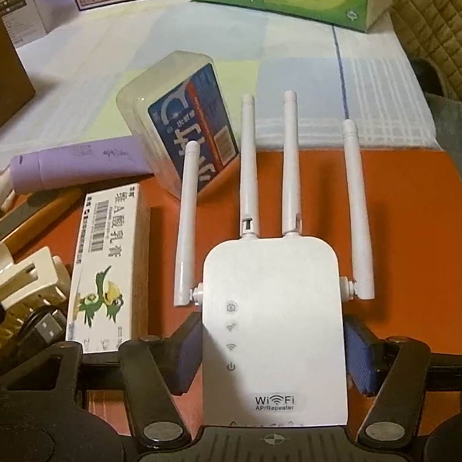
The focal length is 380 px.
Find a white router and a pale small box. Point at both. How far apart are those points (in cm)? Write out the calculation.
White router: at (270, 298), depth ≈ 13.3 cm
Pale small box: at (107, 314), depth ≈ 17.3 cm
Offset in the image plane ≈ 8.4 cm
Depth offset = 17.3 - 13.3 = 4.0 cm
Distance = √(offset in the image plane² + depth offset²) = √(8.4² + 4.0²) = 9.3 cm
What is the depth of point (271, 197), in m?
0.242
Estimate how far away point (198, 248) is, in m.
0.224
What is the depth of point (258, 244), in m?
0.141
